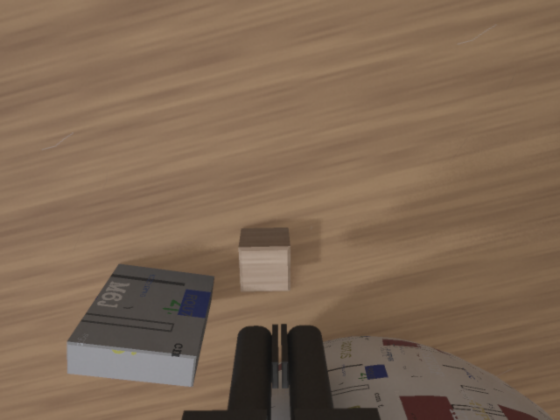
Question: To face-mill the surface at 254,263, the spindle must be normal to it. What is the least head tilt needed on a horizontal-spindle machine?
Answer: about 90 deg

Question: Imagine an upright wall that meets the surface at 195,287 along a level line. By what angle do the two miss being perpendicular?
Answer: about 90 deg

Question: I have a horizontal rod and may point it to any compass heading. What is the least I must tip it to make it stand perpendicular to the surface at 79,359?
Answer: about 90 deg

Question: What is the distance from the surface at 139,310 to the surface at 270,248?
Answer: about 67 millimeters

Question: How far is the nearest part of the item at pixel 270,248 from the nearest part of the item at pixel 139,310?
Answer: about 16 millimeters

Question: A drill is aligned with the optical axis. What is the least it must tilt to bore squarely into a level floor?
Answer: about 22 deg

